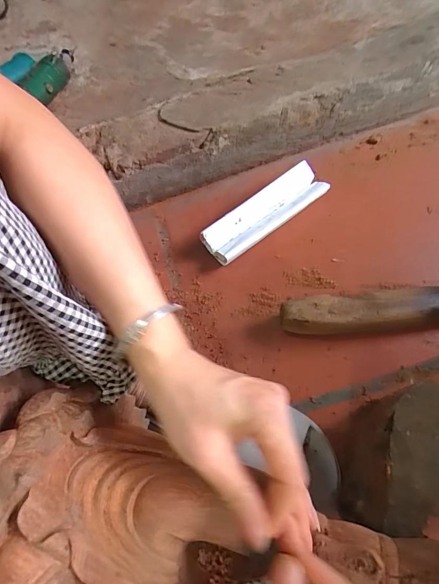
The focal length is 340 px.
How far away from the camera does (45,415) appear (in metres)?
0.256

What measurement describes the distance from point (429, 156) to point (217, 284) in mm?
467

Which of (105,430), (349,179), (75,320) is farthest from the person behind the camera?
(349,179)

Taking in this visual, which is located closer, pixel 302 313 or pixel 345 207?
pixel 302 313

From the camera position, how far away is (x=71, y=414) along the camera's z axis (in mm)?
260

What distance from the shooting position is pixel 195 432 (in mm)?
202

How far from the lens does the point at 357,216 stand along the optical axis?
565mm

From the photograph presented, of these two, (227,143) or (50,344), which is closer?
(50,344)

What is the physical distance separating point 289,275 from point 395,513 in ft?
1.050

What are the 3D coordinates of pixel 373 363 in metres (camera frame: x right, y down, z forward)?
(0.204, 0.095, 0.457)

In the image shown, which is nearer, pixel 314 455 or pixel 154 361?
pixel 154 361

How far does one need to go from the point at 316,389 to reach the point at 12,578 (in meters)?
0.351

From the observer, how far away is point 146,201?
0.590m

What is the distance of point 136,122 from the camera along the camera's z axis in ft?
1.837

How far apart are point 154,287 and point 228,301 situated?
0.271 m

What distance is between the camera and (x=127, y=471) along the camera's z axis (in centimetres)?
24.0

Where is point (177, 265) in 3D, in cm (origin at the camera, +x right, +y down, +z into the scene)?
(-6.8, -4.2, 54.6)

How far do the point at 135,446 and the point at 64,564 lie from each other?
0.078 meters

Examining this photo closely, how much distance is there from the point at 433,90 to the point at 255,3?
539mm

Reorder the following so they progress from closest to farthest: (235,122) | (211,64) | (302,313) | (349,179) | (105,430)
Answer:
1. (105,430)
2. (302,313)
3. (235,122)
4. (349,179)
5. (211,64)

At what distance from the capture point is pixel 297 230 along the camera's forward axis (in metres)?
0.550

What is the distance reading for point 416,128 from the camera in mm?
661

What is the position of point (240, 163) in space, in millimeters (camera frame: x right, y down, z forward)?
(38, -229, 610)
